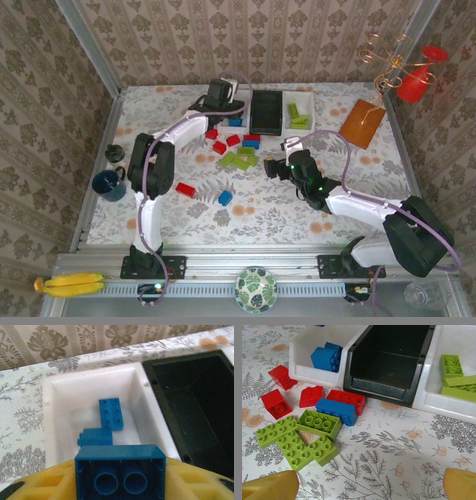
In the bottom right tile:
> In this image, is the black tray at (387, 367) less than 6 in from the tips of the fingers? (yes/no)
No.
